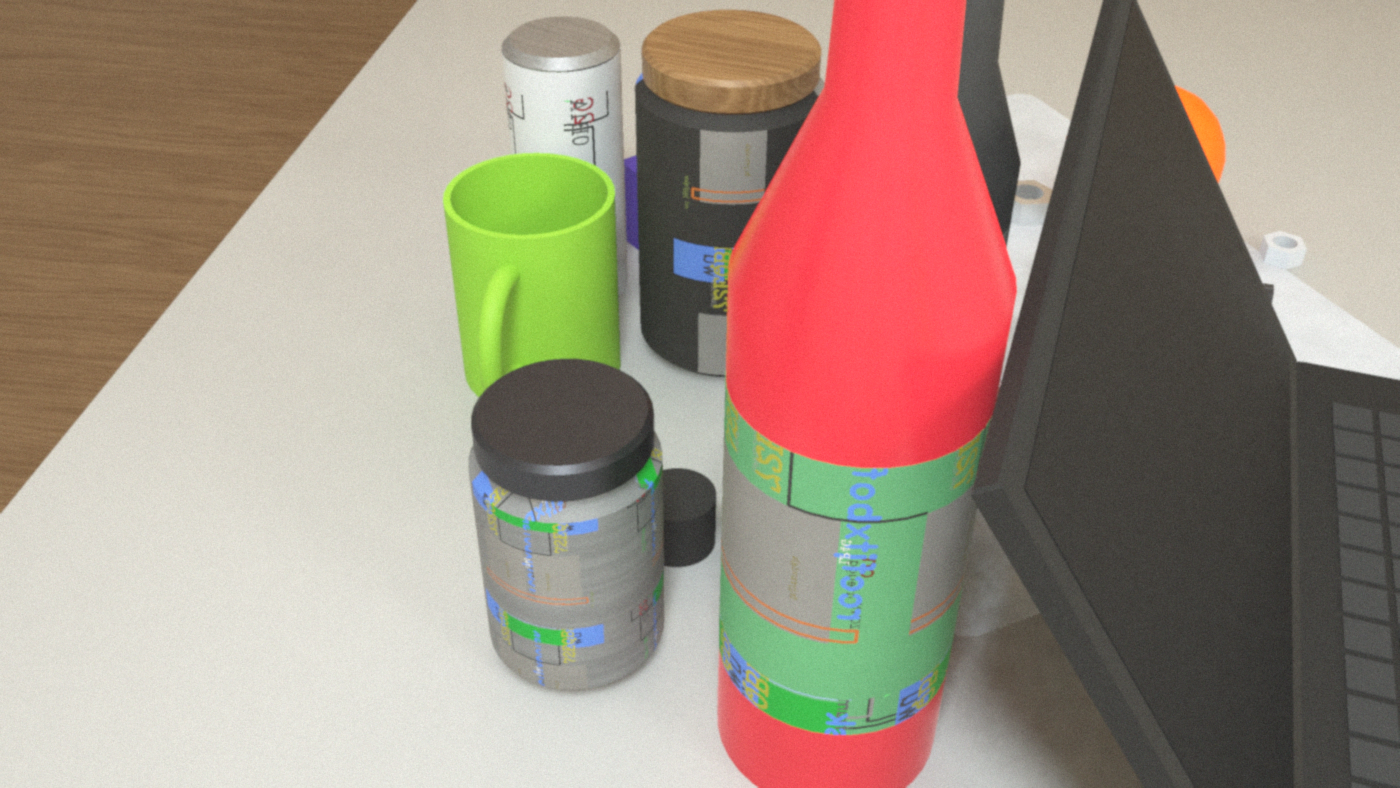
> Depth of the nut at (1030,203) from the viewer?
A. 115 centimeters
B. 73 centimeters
B
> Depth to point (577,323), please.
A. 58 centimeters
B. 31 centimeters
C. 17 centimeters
A
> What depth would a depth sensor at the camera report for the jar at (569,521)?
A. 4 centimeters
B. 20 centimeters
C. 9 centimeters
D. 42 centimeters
D
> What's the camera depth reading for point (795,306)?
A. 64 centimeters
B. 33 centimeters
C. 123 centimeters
B
